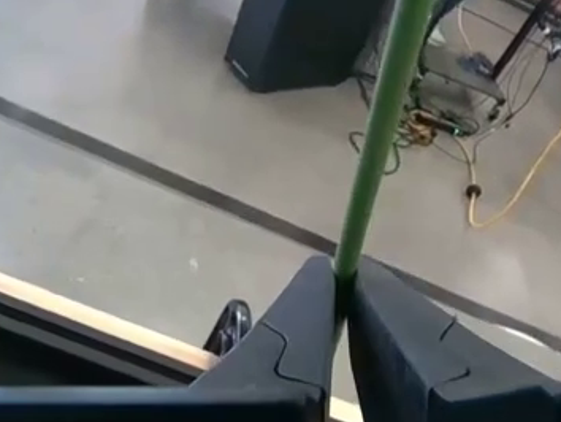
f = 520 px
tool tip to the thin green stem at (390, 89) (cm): 4.4
